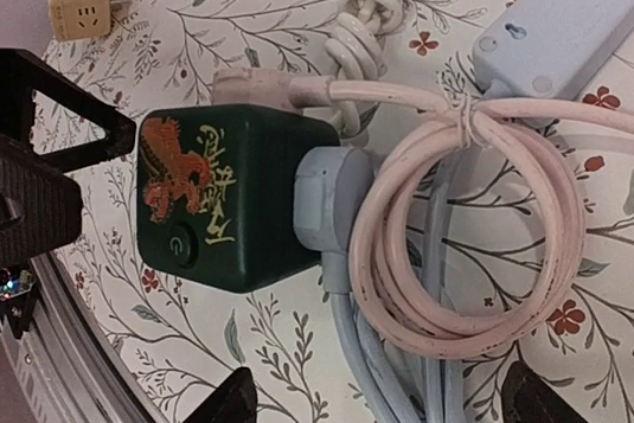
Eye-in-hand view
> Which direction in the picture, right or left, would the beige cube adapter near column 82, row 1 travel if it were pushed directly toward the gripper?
right
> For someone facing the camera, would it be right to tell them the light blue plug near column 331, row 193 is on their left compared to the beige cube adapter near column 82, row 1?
yes
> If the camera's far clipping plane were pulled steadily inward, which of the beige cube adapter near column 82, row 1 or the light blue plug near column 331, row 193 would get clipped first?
the beige cube adapter
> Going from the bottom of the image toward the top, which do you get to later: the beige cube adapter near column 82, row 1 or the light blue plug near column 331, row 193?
the beige cube adapter
